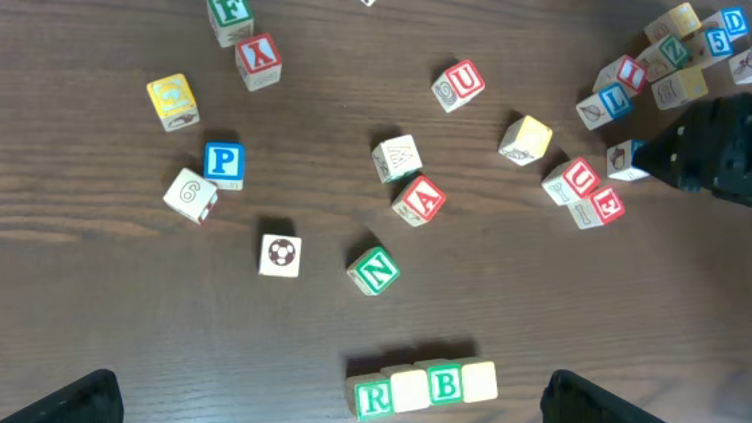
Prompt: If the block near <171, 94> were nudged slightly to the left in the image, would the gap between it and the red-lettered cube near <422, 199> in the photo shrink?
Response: No.

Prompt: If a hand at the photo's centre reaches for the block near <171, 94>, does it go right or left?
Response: Left.

